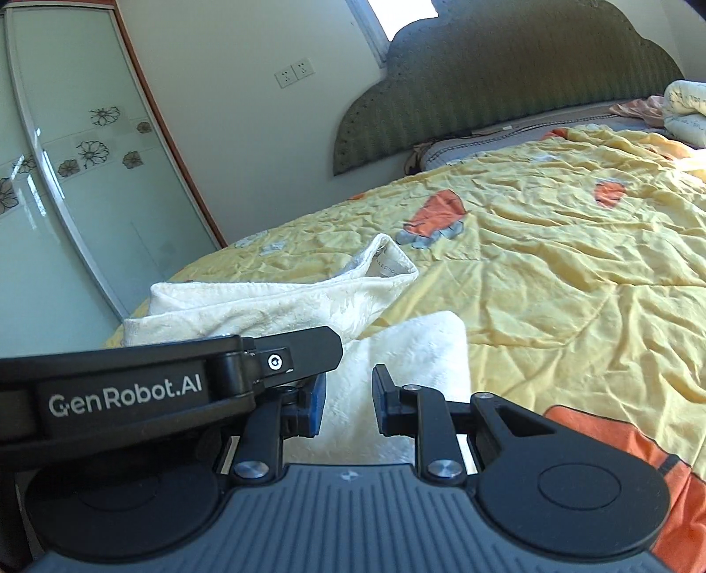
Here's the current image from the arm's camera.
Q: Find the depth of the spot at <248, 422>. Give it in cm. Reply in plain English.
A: 7.3 cm or so.
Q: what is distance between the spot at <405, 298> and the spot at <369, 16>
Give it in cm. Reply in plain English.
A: They're about 142.8 cm apart.
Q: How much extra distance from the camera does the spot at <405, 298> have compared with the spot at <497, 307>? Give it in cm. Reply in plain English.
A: 6.1 cm farther.
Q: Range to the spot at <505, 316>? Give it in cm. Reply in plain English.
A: Roughly 22.7 cm from the viewpoint.
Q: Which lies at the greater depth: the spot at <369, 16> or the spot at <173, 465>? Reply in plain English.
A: The farther one is the spot at <369, 16>.
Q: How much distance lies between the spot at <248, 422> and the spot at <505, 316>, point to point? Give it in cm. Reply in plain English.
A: approx 21.0 cm
